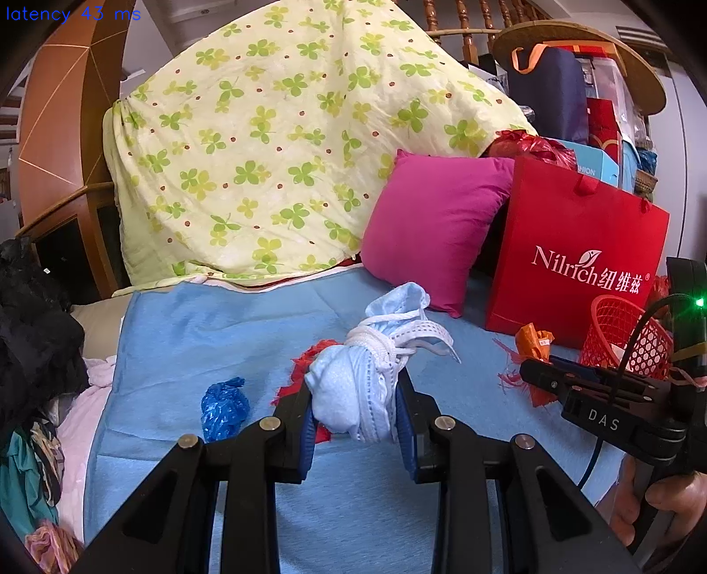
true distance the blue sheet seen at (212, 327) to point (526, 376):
22.9 in
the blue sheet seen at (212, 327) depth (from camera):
21.5 in
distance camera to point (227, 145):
30.0 in
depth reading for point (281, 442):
2.9 in
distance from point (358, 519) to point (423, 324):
9.4 in
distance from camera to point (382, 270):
26.5 in
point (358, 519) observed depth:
8.6 in
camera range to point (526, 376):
6.7 in
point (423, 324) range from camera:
4.9 in
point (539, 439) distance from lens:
10.4 in
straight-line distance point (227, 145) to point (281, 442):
39.4 in
